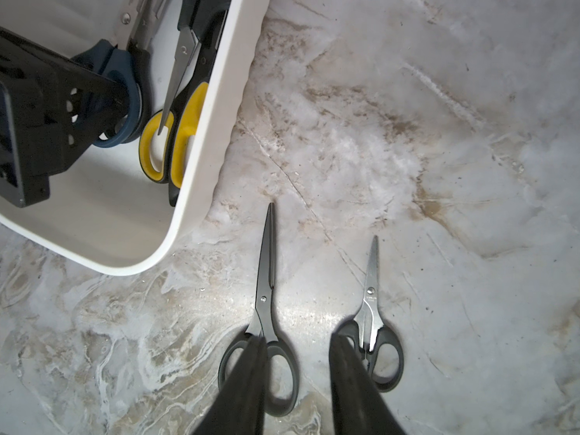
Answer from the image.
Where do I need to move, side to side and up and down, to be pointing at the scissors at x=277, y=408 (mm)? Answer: left: 21 millimetres / down: 173 millimetres
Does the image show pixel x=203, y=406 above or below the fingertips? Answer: below
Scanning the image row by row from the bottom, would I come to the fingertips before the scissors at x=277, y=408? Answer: no
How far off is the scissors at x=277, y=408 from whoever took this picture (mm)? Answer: ~235 millimetres
